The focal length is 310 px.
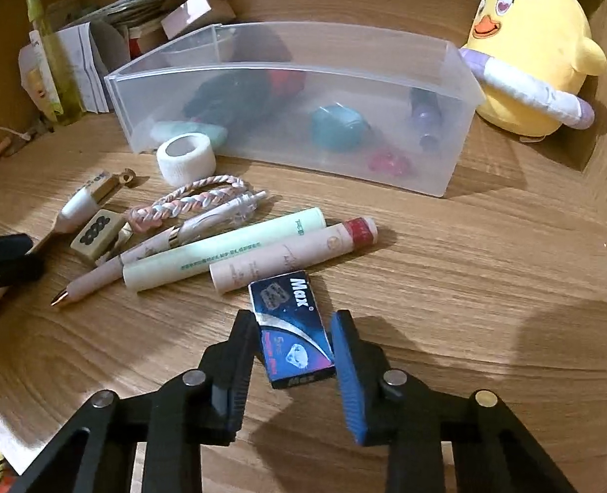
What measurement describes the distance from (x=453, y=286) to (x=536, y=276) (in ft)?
0.203

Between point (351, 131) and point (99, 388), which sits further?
point (351, 131)

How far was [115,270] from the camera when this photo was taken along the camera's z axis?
5.64 inches

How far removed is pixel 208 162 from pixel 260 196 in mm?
49

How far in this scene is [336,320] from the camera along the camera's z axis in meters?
0.112

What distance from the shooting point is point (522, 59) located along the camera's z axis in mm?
163

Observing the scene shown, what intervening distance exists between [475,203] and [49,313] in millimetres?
279

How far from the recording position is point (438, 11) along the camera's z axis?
0.264 metres

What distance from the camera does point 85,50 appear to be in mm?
240

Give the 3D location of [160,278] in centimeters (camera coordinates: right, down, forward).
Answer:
(-7.1, 1.6, 13.9)

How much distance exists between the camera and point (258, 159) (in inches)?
8.23

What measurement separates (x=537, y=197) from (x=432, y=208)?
0.105m

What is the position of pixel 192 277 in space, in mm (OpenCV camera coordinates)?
(-57, 16, 150)

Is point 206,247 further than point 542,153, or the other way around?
point 542,153

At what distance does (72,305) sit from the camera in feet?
0.450

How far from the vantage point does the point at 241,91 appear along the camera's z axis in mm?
165

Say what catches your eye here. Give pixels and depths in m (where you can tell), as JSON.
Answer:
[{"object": "white tape roll", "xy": [186, 158], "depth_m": 0.180}, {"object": "braided band", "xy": [192, 204]}, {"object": "pen", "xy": [136, 254], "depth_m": 0.148}, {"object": "yellow chick plush", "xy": [534, 65]}, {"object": "green tube", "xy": [222, 248], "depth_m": 0.145}, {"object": "tile", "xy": [98, 233], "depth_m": 0.151}]

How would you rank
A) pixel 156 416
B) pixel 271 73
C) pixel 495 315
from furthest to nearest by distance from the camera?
pixel 271 73 > pixel 495 315 > pixel 156 416
